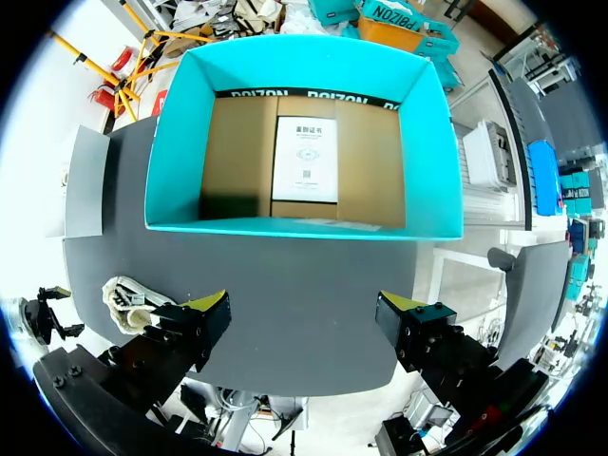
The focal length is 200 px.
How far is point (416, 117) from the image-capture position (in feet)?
0.898

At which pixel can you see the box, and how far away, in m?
(304, 142), 0.344 m

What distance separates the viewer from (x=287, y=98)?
0.339 meters

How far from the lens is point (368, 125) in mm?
341

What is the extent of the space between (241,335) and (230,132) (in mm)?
405

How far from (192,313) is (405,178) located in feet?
1.258

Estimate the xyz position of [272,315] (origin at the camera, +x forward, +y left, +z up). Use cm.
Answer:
(35.1, 6.0, -17.3)

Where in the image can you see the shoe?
(129, 295)

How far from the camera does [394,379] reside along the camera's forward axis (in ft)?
3.600

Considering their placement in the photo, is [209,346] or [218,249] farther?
[218,249]

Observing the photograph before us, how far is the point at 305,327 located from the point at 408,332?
1.049 ft

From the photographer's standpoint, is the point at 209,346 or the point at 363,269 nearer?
the point at 209,346

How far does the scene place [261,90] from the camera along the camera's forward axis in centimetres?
31.9

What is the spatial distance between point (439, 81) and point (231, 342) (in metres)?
0.610

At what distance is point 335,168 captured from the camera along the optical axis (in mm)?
345

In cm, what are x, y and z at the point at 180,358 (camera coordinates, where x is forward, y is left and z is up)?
(5.2, 4.7, -5.0)

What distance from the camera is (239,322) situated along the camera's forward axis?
350 mm

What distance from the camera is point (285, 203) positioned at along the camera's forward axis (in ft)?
1.137

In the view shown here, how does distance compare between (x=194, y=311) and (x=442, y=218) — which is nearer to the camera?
(x=194, y=311)
